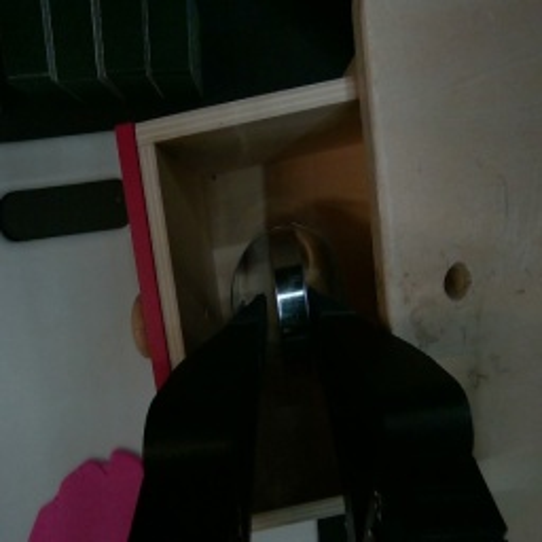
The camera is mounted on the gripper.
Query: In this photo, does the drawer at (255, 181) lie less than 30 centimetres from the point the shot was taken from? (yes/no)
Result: yes
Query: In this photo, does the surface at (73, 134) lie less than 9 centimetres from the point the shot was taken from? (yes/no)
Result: no
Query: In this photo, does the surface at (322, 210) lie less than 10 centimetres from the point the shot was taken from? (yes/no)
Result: no
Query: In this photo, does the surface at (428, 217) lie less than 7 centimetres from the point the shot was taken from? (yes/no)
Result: no
